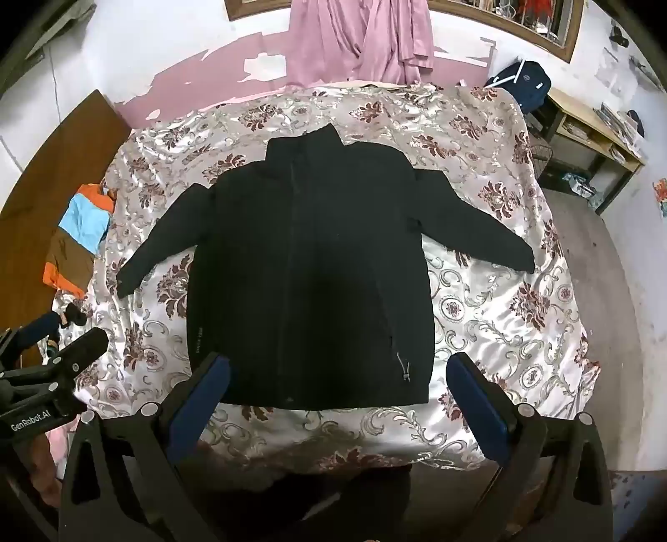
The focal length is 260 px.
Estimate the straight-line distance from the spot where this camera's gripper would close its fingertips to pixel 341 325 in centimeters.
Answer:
48.3

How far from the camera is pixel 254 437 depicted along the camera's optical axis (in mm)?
537

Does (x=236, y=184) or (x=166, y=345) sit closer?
(x=166, y=345)

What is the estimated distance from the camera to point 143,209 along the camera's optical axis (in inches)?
32.82

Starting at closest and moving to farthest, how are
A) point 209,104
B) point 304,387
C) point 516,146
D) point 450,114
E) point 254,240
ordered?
point 304,387, point 254,240, point 516,146, point 450,114, point 209,104

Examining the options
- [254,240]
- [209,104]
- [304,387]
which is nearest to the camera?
[304,387]

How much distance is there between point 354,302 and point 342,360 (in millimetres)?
145

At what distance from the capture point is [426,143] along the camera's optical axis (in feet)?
2.969

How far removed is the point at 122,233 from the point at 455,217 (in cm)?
124.8

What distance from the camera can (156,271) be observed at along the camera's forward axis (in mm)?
691

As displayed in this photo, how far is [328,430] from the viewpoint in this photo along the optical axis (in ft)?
1.781

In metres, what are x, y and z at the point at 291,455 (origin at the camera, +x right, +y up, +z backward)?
(-0.108, -0.435, -0.526)

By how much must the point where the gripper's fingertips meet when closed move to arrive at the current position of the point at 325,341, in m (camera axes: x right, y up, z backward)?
(-0.022, -0.106, -0.465)

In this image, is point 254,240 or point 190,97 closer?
point 254,240

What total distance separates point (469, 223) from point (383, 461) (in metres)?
0.735

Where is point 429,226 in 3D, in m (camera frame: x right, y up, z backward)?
(0.285, 0.167, -0.725)

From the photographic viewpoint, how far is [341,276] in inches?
25.56

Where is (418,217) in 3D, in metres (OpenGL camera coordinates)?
(0.252, 0.193, -0.728)

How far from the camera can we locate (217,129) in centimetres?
100.5

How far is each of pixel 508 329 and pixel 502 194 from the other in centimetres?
53.4

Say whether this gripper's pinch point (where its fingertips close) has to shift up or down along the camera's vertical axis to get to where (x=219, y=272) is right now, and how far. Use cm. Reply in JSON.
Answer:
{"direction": "up", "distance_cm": 6.2}

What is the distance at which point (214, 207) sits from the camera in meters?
0.756

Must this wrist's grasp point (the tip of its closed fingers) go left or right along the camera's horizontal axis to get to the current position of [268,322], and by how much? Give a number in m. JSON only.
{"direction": "left", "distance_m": 0.164}

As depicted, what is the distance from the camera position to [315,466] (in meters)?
0.519

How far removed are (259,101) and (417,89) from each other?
82.8 cm

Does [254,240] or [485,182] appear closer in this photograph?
[254,240]

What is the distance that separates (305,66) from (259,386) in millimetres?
1422
